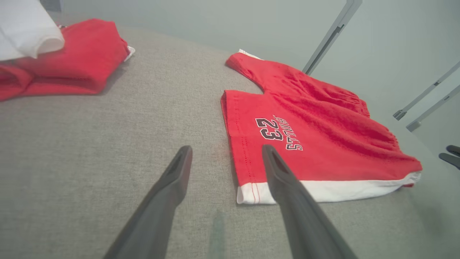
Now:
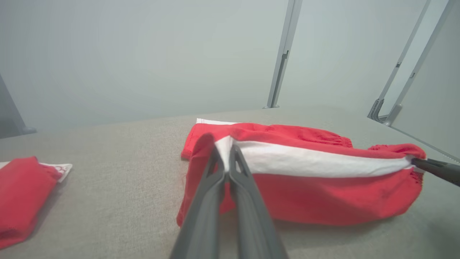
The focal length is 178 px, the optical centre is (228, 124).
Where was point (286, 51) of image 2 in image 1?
[341, 25]
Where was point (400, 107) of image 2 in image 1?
[418, 124]
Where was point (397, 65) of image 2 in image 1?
[435, 83]
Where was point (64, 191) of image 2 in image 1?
[129, 69]
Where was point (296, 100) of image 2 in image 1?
[327, 81]
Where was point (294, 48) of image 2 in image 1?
[350, 25]
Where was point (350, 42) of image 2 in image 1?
[405, 41]
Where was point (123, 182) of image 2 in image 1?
[182, 81]
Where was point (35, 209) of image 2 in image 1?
[110, 70]
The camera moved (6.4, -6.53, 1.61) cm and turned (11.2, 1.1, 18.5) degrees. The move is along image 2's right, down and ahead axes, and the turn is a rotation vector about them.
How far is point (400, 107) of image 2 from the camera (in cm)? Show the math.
Same point in image 1: (418, 124)
Lens distortion: too large to triangulate
Depth ≈ 117.0 cm
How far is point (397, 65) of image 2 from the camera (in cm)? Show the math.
Same point in image 1: (435, 83)
Lens distortion: too large to triangulate
Depth ≈ 115.4 cm
